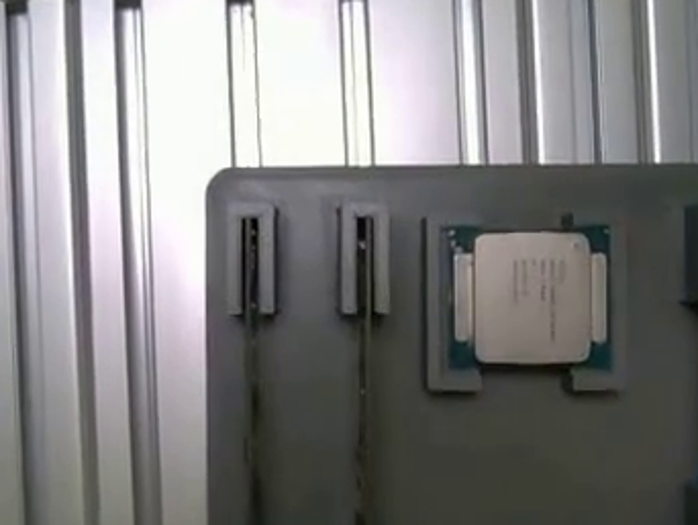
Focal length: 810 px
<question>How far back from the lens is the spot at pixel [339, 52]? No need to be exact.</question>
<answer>285 millimeters.</answer>
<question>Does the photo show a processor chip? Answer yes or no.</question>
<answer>Yes.</answer>
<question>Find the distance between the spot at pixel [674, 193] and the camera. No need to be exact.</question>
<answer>282 millimeters.</answer>
